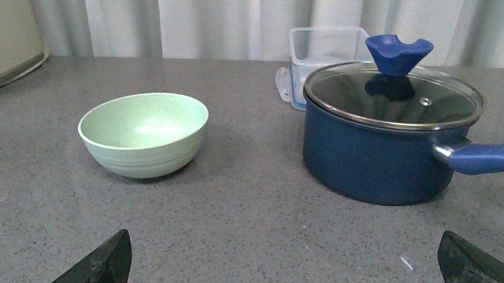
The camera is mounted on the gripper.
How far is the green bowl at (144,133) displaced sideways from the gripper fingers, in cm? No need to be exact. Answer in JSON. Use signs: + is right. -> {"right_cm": -13}
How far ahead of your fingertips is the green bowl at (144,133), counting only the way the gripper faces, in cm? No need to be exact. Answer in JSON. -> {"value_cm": 33}
